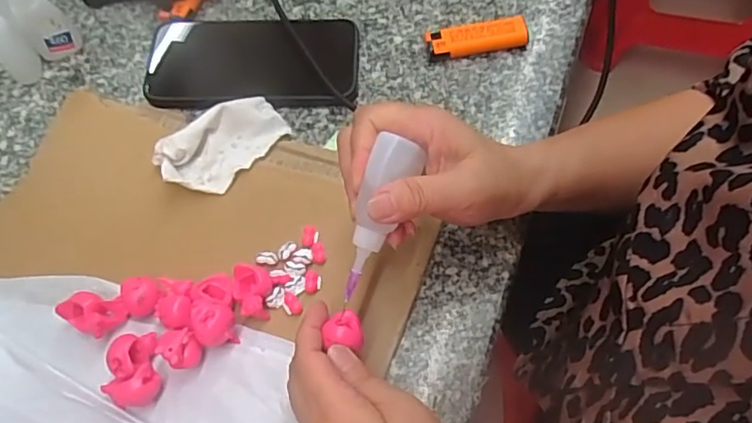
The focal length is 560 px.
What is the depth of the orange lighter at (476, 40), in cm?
44.3
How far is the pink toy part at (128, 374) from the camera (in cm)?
33.1
